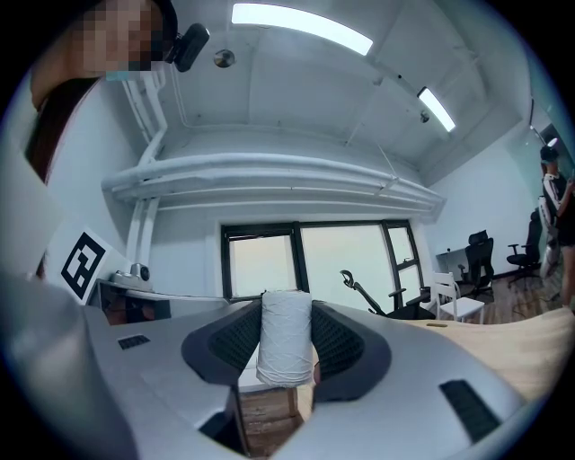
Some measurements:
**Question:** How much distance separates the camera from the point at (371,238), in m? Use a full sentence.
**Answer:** The estimated depth of the point at (371,238) from the camera is 2.084 m.

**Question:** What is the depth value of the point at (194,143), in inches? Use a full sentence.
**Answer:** The depth of the point at (194,143) is 52.8 in.

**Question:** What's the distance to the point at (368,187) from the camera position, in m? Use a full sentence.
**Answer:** Seen from the camera, the point at (368,187) lies at a depth of 1.492 m.

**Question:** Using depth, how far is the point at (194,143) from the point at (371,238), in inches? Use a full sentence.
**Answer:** The 3D distance between the point at (194,143) and the point at (371,238) comes to 117.7 in.

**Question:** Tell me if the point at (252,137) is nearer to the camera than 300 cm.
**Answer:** yes

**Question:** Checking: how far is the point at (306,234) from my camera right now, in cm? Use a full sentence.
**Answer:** The depth of the point at (306,234) is 179.9 cm.

